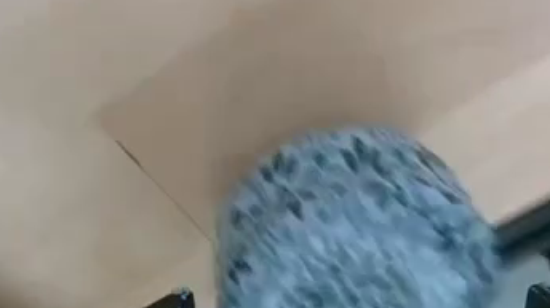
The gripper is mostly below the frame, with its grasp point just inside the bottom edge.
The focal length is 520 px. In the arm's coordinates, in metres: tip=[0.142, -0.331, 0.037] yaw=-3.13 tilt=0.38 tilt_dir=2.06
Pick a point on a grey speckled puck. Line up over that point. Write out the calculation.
Grey speckled puck: pixel (354, 259)
Spot straight below the gripper: (357, 306)
Error right in the picture ≈ -0.002 m
Error up in the picture ≈ 0.016 m
Picture right, in the arm's axes = (cos(yaw), sin(yaw)) = (cos(-3.13), sin(-3.13)) = (-1.000, -0.012)
Picture up, in the arm's axes = (-sin(yaw), cos(yaw)) = (0.012, -1.000)
Move = error right · picture right + error up · picture up = -0.002 · (-1.000, -0.012) + 0.016 · (0.012, -1.000) = (0.002, -0.016) m
New position = tip + move = (0.142, -0.331) + (0.002, -0.016) = (0.144, -0.347) m
Length of the move = √(0.002² + (-0.016)²) = 0.016 m
Lined up to begin with (within 0.02 m)? 0.016 < 0.02, so yes
